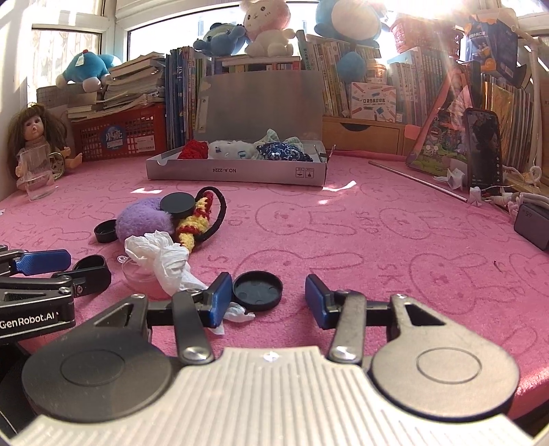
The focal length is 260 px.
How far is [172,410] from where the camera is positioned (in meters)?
0.04

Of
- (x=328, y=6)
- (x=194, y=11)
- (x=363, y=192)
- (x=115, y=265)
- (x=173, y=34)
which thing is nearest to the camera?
(x=115, y=265)

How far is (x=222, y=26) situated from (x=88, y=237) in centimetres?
70.3

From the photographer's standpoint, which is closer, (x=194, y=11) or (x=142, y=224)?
(x=142, y=224)

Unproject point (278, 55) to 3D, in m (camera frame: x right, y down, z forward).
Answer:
(0.016, -0.429, 0.572)

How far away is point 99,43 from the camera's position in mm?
660

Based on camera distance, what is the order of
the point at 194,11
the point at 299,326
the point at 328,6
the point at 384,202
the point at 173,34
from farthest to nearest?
the point at 173,34, the point at 194,11, the point at 328,6, the point at 384,202, the point at 299,326

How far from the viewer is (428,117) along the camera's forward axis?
425 millimetres

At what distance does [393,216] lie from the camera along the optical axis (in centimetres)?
27.8

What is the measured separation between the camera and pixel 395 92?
1.750 ft

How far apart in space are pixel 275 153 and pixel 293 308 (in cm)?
25.6

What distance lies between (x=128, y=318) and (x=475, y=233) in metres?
0.34

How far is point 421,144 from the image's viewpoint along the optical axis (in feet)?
1.51

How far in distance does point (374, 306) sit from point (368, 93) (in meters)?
0.61

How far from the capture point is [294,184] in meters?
0.38

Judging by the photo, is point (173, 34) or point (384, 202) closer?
point (384, 202)

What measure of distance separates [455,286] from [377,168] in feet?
1.22

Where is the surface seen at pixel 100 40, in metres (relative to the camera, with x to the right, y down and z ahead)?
(-0.693, -0.721, 0.660)

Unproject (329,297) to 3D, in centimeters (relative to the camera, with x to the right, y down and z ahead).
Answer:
(2.4, 3.3, 10.1)

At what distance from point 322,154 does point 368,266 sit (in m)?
0.26

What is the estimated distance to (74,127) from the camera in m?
0.63

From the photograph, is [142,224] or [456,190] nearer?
[142,224]

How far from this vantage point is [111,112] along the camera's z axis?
52.3 centimetres
